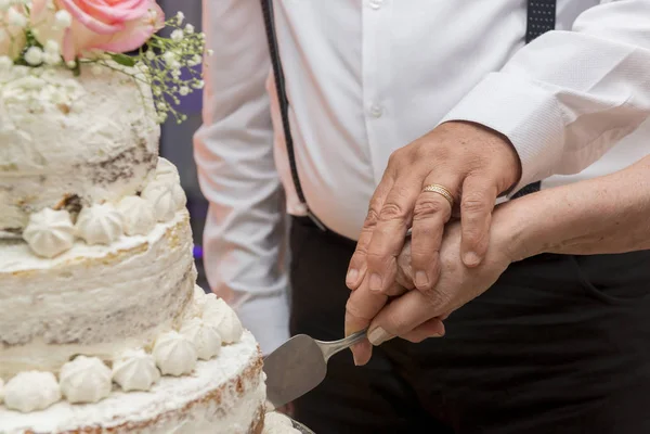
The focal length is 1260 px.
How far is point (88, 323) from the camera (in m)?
0.811
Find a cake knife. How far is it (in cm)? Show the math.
Position in the image: (300, 366)
Edge pixels: (267, 390), (365, 330)
Size in pixels = sqrt((365 - 267)^2 + (390 - 330)^2) = 115 px
Actual size: about 8.6 cm
Distance = focal length * actual size / size in pixels = 1260 * 8.6 / 115 = 94.2 cm
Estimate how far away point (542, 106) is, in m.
1.004
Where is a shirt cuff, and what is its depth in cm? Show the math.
Position in the image: (518, 120)
Edge pixels: (479, 83), (559, 161)
Size in pixels = sqrt((559 - 479)^2 + (161 - 83)^2) = 112 px
Actual size: about 8.8 cm
Distance = focal length * actual size / size in pixels = 1260 * 8.8 / 112 = 99.0 cm
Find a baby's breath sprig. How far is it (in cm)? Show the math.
Position in the image: (169, 65)
Edge pixels: (158, 122), (181, 12)
Size in pixels = sqrt((181 - 158)^2 + (122 - 12)^2) = 112 px
Actual size: about 7.6 cm
Distance = focal length * actual size / size in pixels = 1260 * 7.6 / 112 = 85.5 cm
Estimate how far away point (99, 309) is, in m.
0.810
